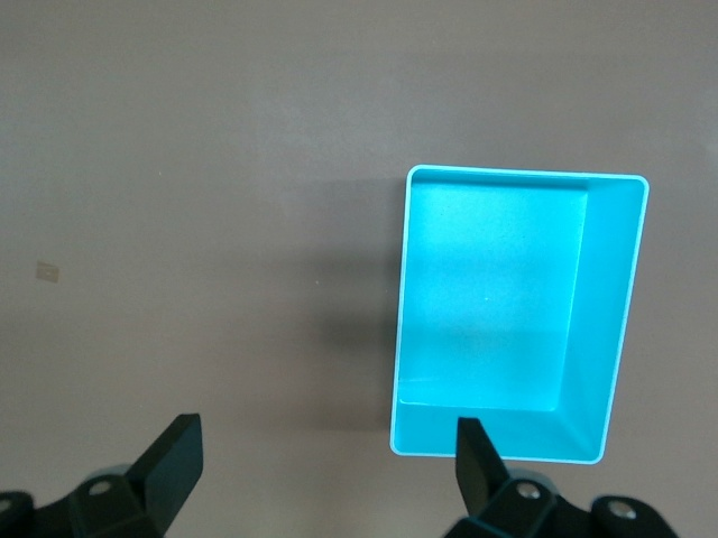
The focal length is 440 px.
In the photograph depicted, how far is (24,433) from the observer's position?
60.8 cm

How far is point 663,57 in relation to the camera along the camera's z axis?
49.6 cm

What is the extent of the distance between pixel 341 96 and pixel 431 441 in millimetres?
421

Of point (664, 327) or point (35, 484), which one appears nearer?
point (664, 327)

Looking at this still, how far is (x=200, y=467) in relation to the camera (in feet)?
0.490

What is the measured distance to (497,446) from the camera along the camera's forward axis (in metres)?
0.507

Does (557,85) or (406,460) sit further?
(406,460)

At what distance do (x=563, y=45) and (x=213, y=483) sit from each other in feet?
2.391

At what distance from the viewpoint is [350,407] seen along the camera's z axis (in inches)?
23.16

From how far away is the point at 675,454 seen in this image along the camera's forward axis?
59.0cm

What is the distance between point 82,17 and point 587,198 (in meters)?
0.636

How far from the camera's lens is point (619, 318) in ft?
1.498

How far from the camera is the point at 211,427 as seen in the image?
1.966ft

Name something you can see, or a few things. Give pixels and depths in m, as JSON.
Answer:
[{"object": "bin", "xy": [610, 336], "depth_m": 0.470}]

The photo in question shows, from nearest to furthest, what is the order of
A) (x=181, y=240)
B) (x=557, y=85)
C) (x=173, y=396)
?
(x=557, y=85)
(x=181, y=240)
(x=173, y=396)

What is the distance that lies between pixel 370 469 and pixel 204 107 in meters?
0.523

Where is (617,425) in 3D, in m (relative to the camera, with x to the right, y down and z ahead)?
(0.347, 0.210, 0.584)

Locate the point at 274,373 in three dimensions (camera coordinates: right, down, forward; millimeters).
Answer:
(-117, 138, 581)
